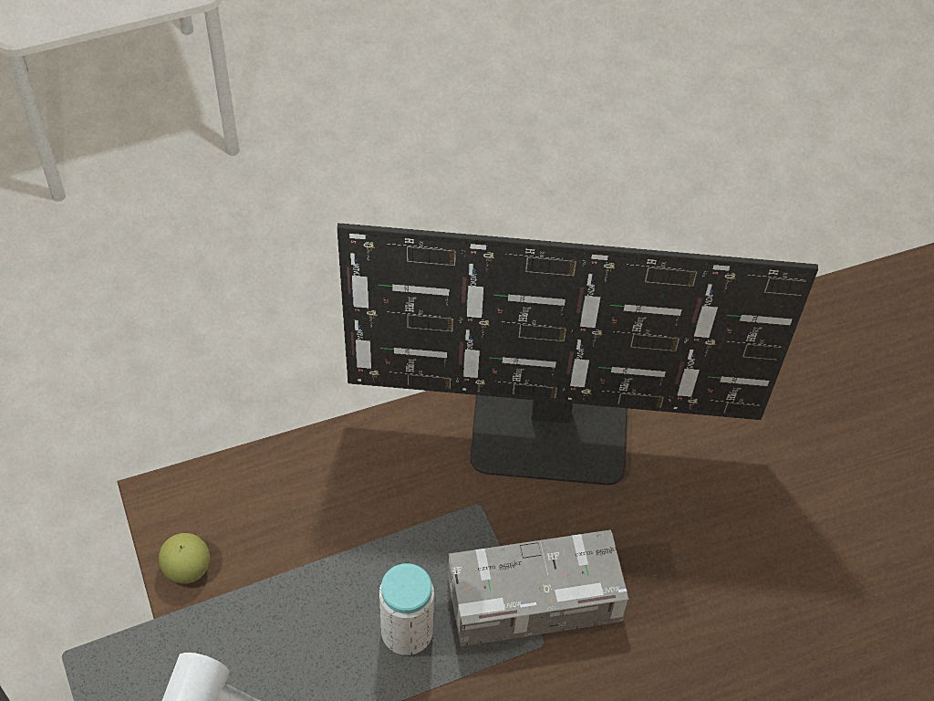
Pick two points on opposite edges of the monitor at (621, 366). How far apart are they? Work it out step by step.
Physical size ≈ 57.7 cm
Opposite edges: (345, 343), (776, 380)
Size in pixels = √((776 − 345)² + (380 − 343)²) = 433 px
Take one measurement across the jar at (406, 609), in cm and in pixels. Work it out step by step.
Physical size ≈ 6.5 cm
Opposite edges: (380, 609), (432, 609)
Size in pixels = 432 − 380 = 52 px
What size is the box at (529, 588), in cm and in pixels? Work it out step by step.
Physical size ≈ 22.6 cm
Opposite edges: (452, 600), (622, 574)
Size in pixels = √((622 − 452)² + (600 − 574)²) = 172 px
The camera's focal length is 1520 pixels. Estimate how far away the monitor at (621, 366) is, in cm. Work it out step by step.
Depth = focal length × physical size / size in pixels = 1520 × 57.7 / 433 = 202.5 cm
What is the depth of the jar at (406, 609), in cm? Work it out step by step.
Depth = focal length × physical size / size in pixels = 1520 × 6.5 / 52 = 190.0 cm
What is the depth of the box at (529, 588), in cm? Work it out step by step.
Depth = focal length × physical size / size in pixels = 1520 × 22.6 / 172 = 199.7 cm
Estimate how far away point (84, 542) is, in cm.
277.9
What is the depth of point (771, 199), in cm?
326.3
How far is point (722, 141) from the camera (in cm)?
334.8
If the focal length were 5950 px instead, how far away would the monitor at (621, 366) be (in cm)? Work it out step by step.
Depth = focal length × physical size / size in pixels = 5950 × 57.7 / 433 = 792.9 cm
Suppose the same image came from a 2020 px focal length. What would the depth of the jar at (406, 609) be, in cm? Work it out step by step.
Depth = focal length × physical size / size in pixels = 2020 × 6.5 / 52 = 252.5 cm
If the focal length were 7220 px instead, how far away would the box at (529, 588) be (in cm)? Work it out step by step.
Depth = focal length × physical size / size in pixels = 7220 × 22.6 / 172 = 948.7 cm
